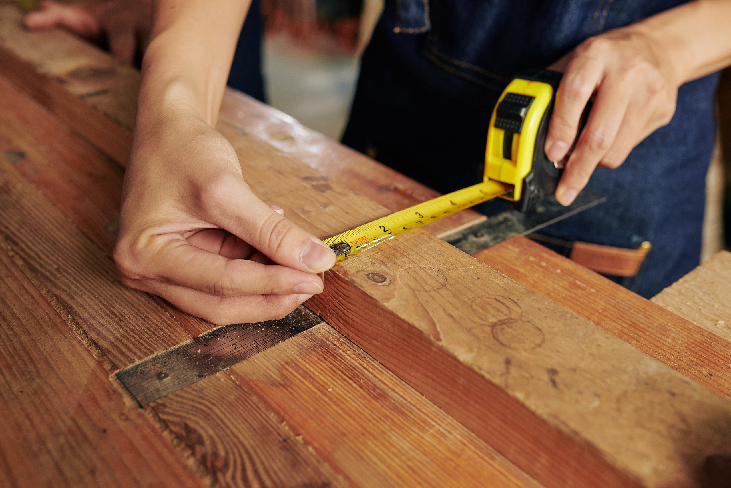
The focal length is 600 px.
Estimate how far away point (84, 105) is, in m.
0.484
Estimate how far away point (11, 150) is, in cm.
45.0
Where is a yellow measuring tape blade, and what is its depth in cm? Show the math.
Position in the image: (415, 216)
Opposite edges: (330, 246), (510, 184)
Size in pixels = √((510 - 330)² + (246 - 184)²) = 190 px
Physical size ≈ 11.5 cm
Distance = focal length × physical size / size in pixels = 600 × 11.5 / 190 = 36.3 cm
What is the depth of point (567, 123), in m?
0.393
